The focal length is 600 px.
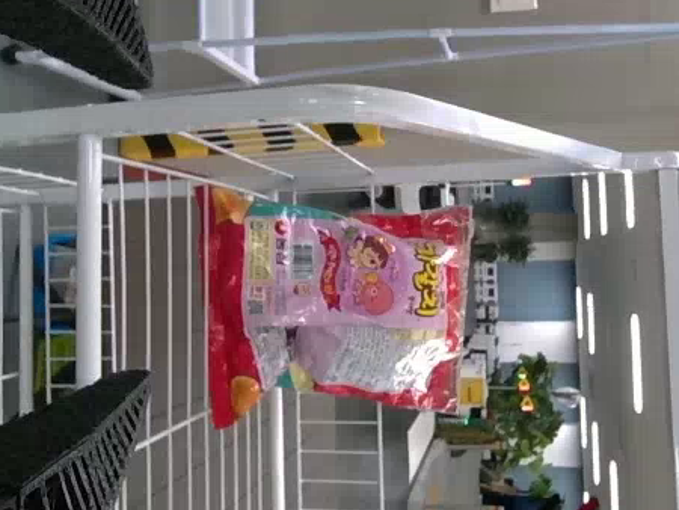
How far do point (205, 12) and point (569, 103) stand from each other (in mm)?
894

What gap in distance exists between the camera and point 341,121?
291mm

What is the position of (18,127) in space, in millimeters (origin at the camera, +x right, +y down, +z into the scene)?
(-170, -68, 324)

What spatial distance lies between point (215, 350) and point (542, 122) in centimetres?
123.5

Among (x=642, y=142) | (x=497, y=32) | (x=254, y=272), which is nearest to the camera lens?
(x=254, y=272)

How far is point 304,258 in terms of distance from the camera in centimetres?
44.7

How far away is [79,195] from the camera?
31.7cm

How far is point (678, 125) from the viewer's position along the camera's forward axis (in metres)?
1.50

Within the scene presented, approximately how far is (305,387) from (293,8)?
4.627 ft

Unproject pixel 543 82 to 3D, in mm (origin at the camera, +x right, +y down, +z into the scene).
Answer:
(513, -434, 1435)

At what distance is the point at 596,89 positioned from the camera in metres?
1.40

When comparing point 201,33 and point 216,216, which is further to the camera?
point 201,33

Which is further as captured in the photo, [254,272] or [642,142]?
[642,142]

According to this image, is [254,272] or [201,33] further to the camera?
[201,33]

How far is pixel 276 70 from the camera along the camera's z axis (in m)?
1.62

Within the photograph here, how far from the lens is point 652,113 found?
1378mm

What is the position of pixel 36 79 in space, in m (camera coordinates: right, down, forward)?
(-0.742, -0.434, 1.487)

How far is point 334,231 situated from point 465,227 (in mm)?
125

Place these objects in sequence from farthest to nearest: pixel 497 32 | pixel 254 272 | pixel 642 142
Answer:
1. pixel 642 142
2. pixel 497 32
3. pixel 254 272

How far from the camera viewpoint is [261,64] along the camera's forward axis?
1.63m

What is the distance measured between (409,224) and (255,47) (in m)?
1.29

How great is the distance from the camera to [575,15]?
1413 millimetres

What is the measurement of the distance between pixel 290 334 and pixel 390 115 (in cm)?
21.7
